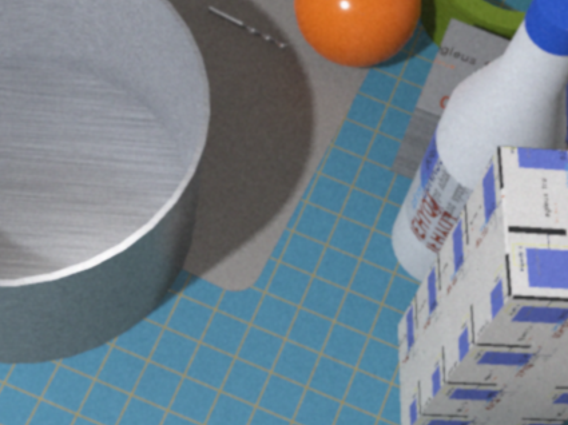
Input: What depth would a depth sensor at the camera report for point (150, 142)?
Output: About 67.1 cm.
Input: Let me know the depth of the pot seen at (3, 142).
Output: About 66.1 cm.
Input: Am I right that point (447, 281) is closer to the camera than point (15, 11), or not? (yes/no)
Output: Yes.
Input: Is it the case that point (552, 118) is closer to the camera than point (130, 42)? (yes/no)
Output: Yes.
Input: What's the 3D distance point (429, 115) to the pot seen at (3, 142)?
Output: About 25.0 cm.
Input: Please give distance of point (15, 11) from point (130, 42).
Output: About 6.8 cm.
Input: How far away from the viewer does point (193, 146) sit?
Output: About 62.4 cm.
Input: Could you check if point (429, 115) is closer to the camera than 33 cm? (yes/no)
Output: No.
